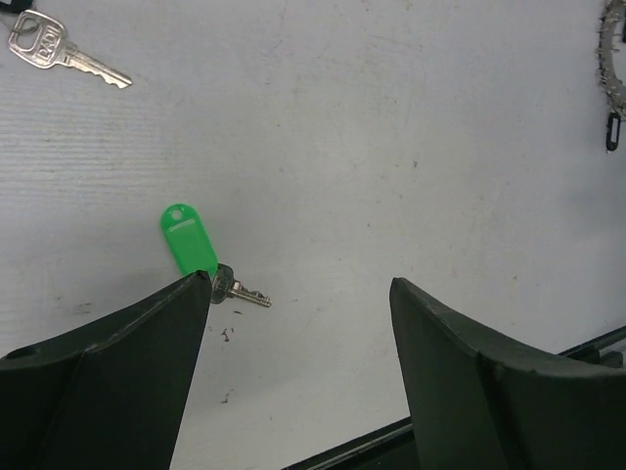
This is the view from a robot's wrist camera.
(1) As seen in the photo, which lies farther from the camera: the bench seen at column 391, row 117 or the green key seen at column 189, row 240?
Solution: The bench.
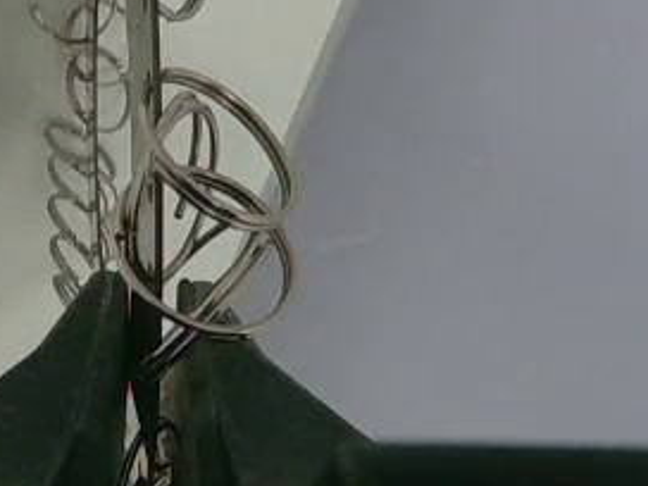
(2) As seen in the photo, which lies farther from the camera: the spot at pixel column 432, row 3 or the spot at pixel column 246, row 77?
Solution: The spot at pixel column 432, row 3.
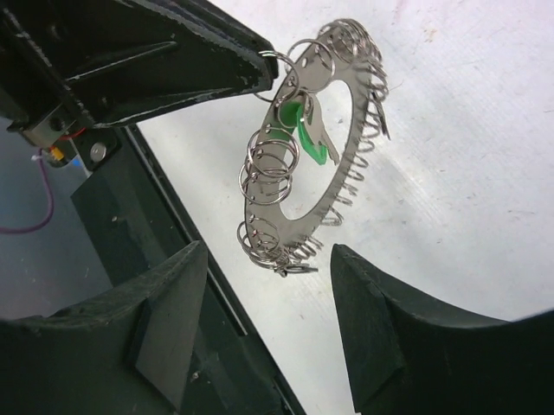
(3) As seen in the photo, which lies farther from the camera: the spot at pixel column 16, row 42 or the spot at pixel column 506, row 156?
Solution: The spot at pixel column 506, row 156.
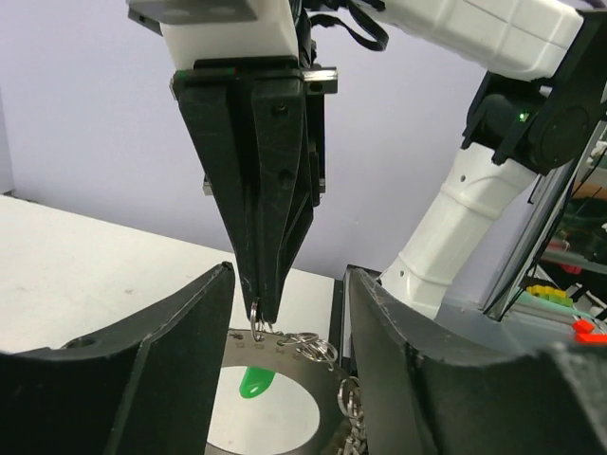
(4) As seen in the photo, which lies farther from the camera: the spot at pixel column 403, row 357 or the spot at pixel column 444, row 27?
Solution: The spot at pixel column 444, row 27.
